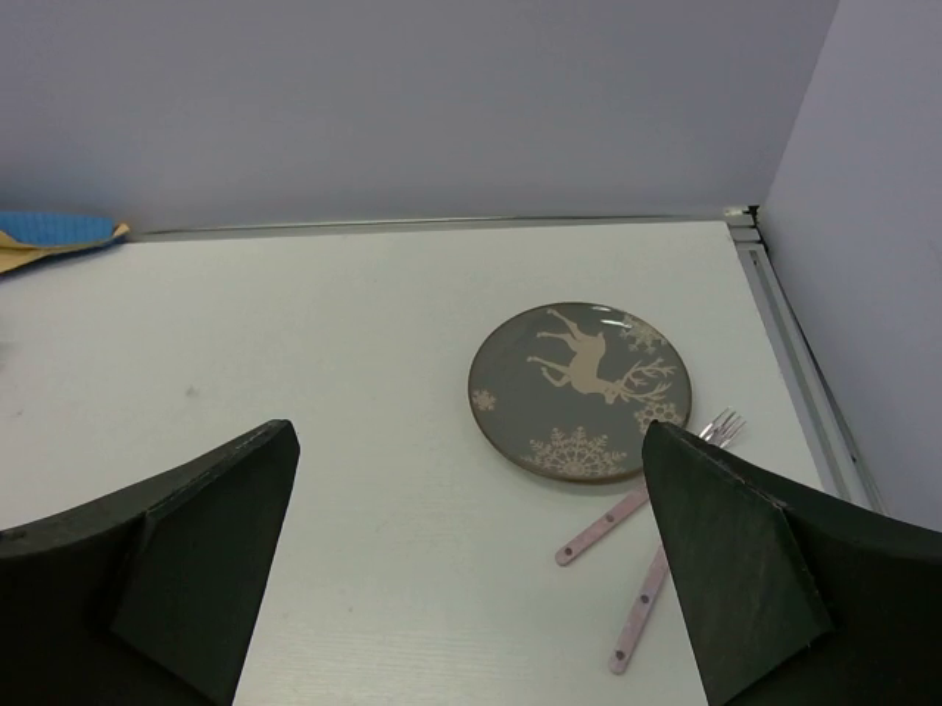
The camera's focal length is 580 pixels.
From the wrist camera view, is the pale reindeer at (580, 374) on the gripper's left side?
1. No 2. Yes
1
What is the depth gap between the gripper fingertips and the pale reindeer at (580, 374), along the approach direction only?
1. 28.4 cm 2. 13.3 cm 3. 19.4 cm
1
